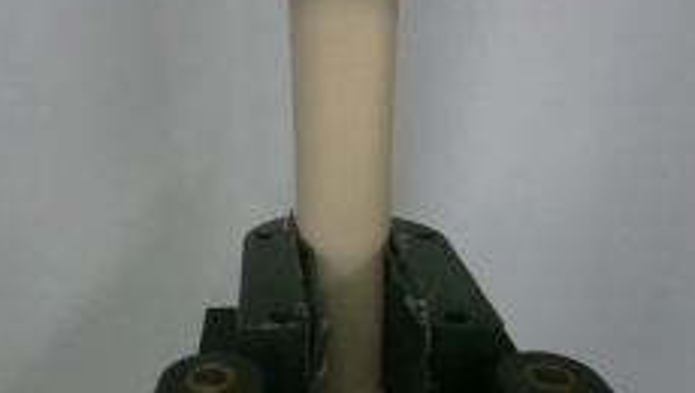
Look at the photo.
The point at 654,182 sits 0.164 m from the camera.
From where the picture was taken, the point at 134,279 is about 0.143 m away.
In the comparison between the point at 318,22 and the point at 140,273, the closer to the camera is the point at 318,22.
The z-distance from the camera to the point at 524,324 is 0.151 m.
